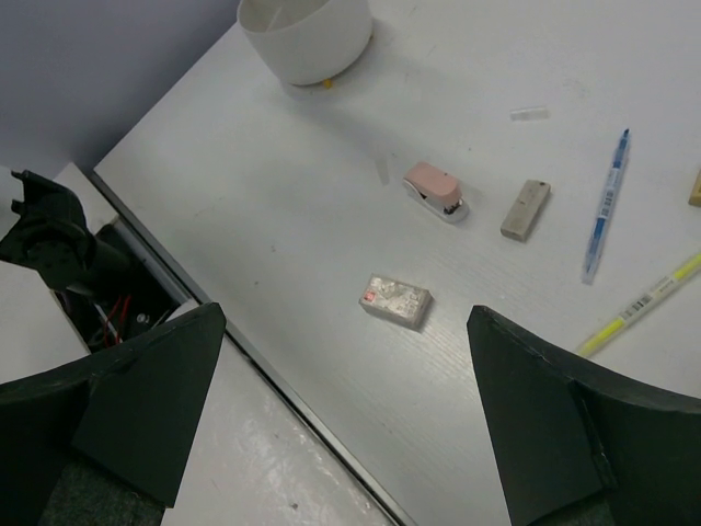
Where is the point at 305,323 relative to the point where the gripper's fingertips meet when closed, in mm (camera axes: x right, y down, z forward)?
(-45, 40, 249)

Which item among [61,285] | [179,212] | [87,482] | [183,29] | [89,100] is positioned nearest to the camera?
[87,482]

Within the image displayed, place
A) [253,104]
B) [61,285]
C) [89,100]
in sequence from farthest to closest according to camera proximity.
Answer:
1. [89,100]
2. [253,104]
3. [61,285]

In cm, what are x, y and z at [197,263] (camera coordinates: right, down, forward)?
(-18.3, 0.4, 48.4)

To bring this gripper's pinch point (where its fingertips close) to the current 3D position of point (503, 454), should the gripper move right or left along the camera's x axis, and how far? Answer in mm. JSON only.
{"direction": "right", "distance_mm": 44}

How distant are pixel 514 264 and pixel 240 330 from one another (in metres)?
0.262

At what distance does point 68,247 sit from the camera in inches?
15.83

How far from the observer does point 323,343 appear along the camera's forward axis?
15.06 inches

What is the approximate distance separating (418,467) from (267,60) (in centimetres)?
46.5

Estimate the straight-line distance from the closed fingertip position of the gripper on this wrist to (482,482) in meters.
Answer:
0.216

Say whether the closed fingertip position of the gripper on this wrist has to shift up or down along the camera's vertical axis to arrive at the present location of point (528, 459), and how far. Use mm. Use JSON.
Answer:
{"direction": "down", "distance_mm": 26}

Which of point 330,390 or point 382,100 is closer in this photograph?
point 330,390

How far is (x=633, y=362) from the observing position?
0.954ft

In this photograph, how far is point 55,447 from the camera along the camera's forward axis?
0.070 metres

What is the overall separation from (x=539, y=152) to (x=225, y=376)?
0.354 meters

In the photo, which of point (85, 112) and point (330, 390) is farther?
point (85, 112)

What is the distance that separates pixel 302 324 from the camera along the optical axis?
39.9 centimetres

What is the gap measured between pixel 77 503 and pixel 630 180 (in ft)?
1.304

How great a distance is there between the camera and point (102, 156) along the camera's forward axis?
69.6 centimetres

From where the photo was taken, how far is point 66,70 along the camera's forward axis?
60.9 cm

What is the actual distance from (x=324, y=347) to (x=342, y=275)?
70 mm

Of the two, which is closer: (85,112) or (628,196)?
(628,196)

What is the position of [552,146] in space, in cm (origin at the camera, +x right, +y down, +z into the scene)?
(17.4, -10.3, 38.6)

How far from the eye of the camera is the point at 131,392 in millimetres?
92

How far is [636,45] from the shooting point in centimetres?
40.0

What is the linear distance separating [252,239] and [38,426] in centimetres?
41.1

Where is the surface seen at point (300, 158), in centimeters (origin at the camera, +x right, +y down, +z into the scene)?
(-6.9, -11.7, 49.7)
